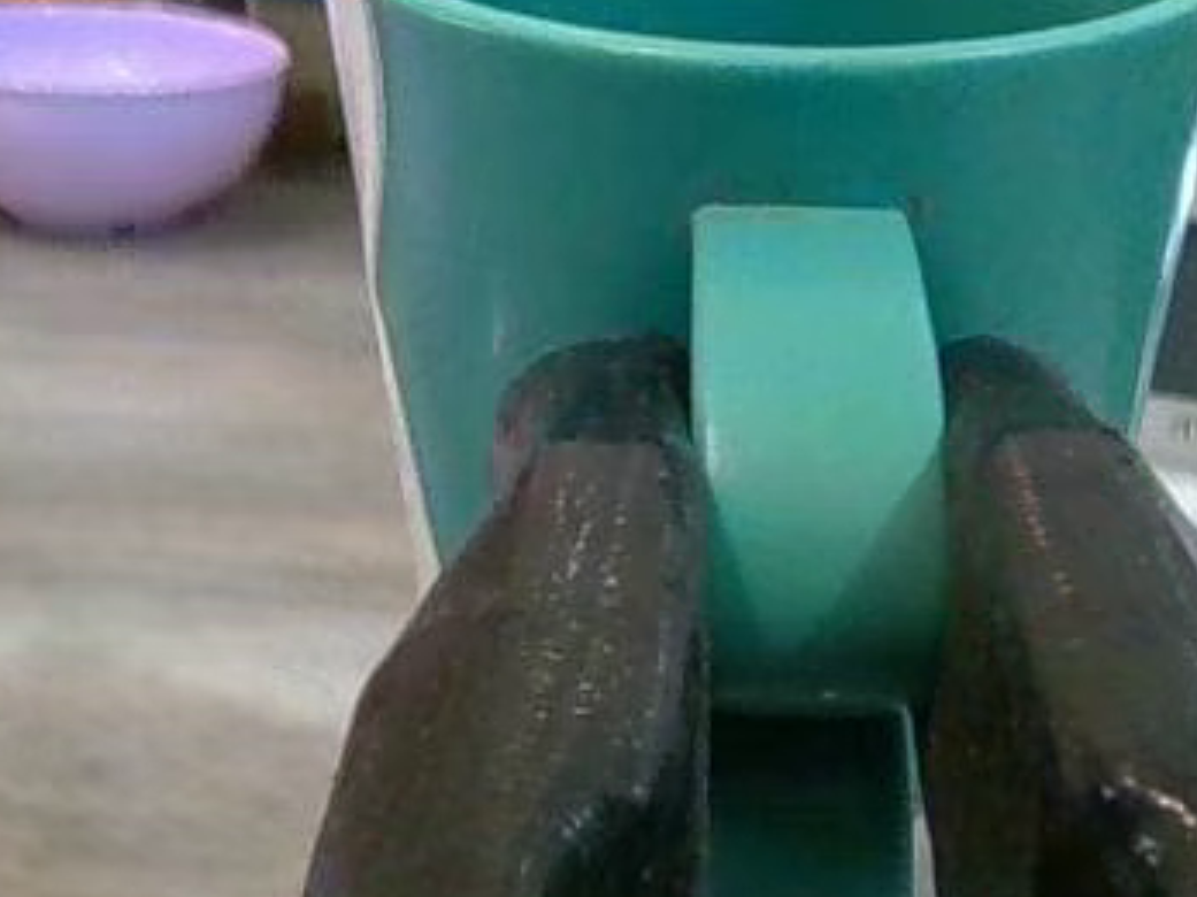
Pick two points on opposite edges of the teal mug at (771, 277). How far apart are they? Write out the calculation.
Physical size ≈ 7.0 cm
Endpoints: (374, 292), (1171, 263)
Size in the image = sqrt((1171 - 374)^2 + (292 - 263)^2) = 798 px
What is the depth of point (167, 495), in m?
0.343
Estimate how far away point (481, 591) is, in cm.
6.7
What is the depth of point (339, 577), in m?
0.317
